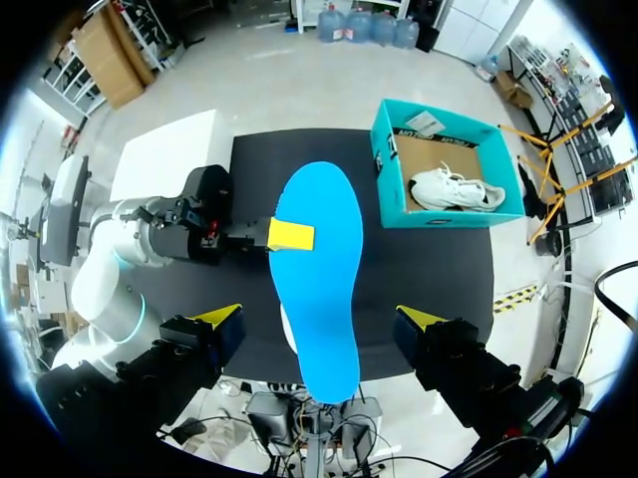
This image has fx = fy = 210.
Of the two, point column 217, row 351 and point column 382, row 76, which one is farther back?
point column 382, row 76
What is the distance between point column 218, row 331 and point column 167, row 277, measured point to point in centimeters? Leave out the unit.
59.5
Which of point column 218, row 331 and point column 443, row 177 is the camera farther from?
point column 443, row 177
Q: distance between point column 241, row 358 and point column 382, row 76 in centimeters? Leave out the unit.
225.2
